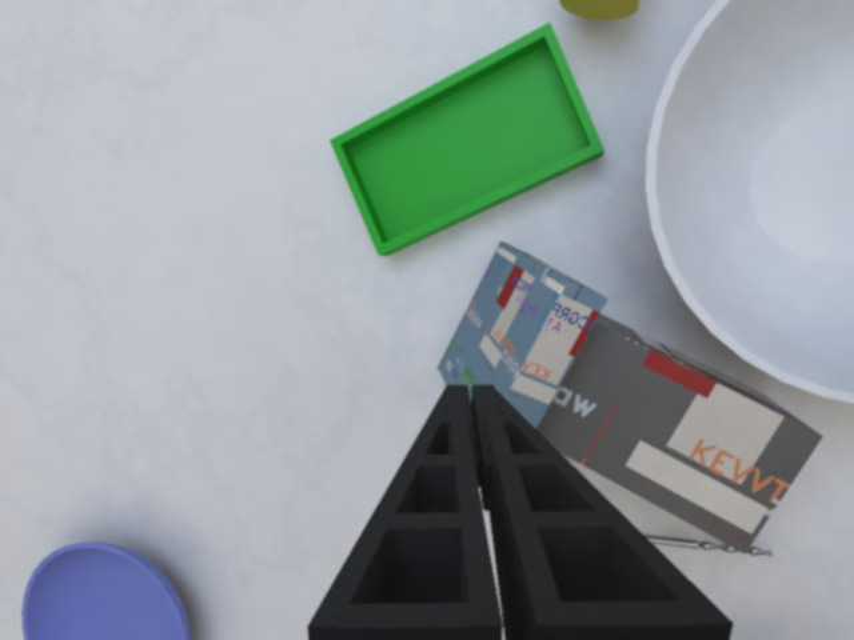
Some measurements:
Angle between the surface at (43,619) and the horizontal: 55 deg
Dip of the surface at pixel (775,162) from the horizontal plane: 0 deg
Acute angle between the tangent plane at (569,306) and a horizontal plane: 25 deg
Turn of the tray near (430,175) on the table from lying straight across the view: 24 deg
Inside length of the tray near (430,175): 9.9 cm
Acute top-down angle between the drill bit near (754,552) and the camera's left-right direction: 1 deg
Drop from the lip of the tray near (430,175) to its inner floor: 1.1 cm
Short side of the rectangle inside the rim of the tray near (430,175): 4.9 cm
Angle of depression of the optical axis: 75 deg
